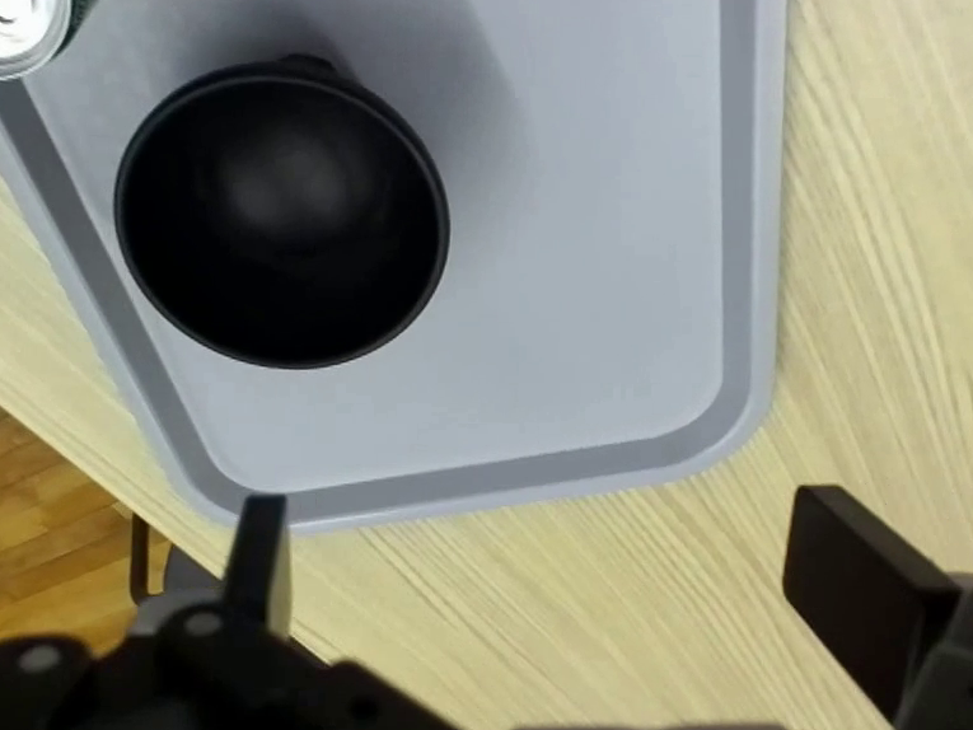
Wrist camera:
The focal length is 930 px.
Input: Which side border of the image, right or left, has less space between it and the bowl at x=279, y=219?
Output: left
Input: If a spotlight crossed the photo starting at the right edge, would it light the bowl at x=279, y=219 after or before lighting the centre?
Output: after
